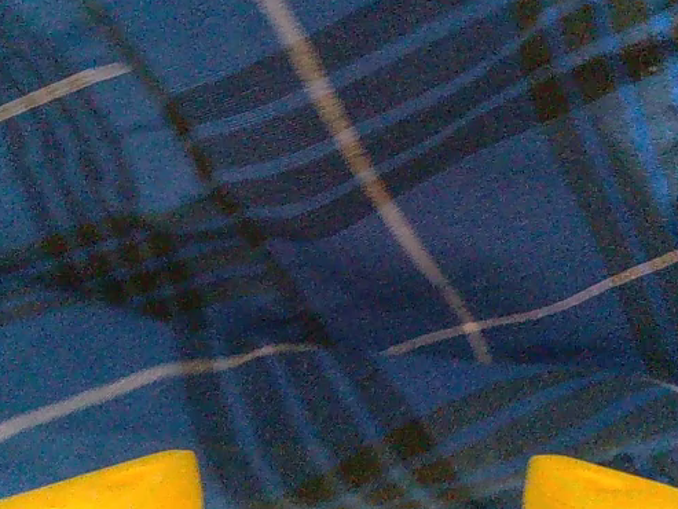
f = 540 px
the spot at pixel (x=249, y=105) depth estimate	0.109m
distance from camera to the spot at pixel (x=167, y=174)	0.138m
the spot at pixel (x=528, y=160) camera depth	0.115m
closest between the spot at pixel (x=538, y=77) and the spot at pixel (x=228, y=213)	The spot at pixel (x=538, y=77)
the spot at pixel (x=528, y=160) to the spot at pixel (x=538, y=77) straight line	0.018m
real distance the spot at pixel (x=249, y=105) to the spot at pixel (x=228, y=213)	0.034m
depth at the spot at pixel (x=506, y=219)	0.121m
